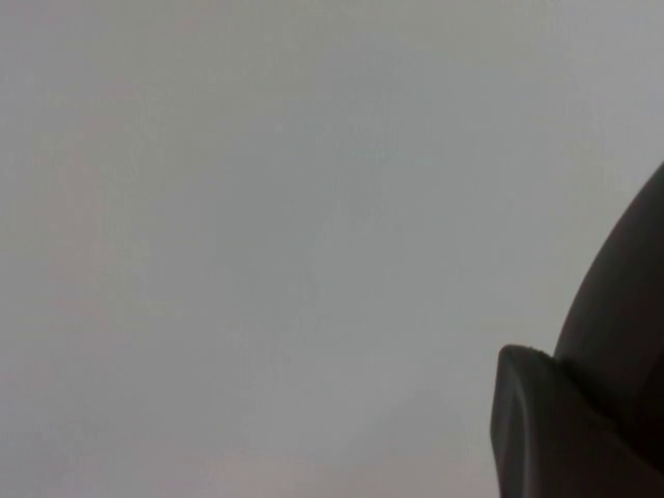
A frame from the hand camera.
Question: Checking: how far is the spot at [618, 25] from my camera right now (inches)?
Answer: 13.2 inches.

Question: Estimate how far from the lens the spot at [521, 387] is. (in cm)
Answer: 9.8 centimetres.

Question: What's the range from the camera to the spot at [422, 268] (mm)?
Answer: 341 millimetres.

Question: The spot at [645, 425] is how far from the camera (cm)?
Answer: 9.2 centimetres.

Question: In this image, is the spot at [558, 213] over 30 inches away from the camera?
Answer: No.

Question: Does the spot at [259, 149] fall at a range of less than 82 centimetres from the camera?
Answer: Yes.

